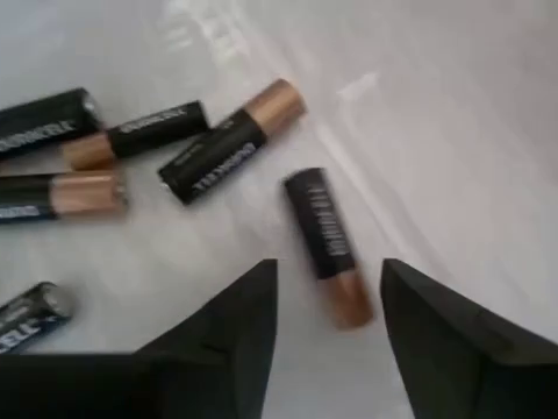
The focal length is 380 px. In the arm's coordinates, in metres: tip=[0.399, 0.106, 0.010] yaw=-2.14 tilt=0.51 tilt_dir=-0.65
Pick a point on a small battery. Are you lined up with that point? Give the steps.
Small battery: pixel (34, 314)
Spot straight below the gripper: (332, 271)
Error right in the picture: about -0.081 m
Error up in the picture: about -0.012 m
Picture right, in the arm's axes = (cos(yaw), sin(yaw)) = (cos(-2.14), sin(-2.14)) = (-0.539, -0.842)
Picture up, in the arm's axes = (-sin(yaw), cos(yaw)) = (0.842, -0.539)
Move = error right * picture right + error up * picture up = -0.081 * (-0.539, -0.842) + (-0.012) * (0.842, -0.539) = (0.034, 0.075) m
Goal = tip + move = (0.399, 0.106) + (0.034, 0.075) = (0.433, 0.181) m
Length of the move = sqrt(0.034^2 + 0.075^2) = 0.082 m
Lined up (within 0.02 m)? 0.082 >= 0.02, so no
